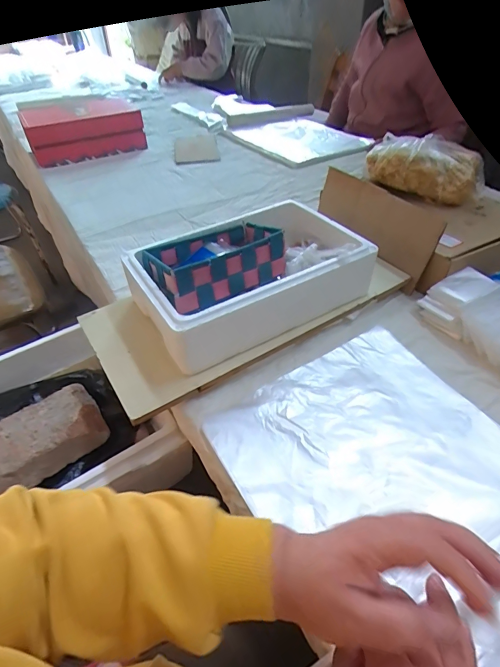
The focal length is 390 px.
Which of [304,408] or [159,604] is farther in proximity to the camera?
[304,408]

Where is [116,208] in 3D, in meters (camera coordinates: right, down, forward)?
(-0.297, -0.278, 0.858)

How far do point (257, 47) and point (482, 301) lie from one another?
1865 millimetres

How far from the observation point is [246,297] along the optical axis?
0.480m

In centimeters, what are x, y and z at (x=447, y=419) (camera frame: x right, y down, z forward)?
(23.6, 10.2, 46.0)

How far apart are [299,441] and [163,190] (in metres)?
0.727

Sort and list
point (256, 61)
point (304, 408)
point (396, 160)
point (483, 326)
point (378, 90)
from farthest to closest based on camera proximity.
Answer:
point (256, 61), point (378, 90), point (396, 160), point (483, 326), point (304, 408)

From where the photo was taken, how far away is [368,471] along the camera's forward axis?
42.3 cm

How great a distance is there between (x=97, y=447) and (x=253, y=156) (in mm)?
872

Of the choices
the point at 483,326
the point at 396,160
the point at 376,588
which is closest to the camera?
the point at 376,588

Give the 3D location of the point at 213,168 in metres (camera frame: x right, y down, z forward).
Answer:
(-0.102, -0.459, 1.069)

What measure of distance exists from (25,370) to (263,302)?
0.469 metres

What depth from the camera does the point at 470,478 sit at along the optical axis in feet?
1.341

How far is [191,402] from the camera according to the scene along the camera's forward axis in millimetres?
495

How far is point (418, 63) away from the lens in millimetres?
1005

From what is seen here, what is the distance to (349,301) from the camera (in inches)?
22.85

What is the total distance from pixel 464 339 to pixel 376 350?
0.443ft

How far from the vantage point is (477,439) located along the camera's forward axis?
0.437 m

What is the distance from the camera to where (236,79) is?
1843 millimetres

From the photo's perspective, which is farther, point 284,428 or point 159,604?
point 284,428

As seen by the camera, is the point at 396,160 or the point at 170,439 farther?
the point at 396,160

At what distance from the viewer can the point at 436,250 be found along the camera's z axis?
1.955 feet

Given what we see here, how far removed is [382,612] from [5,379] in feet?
2.230
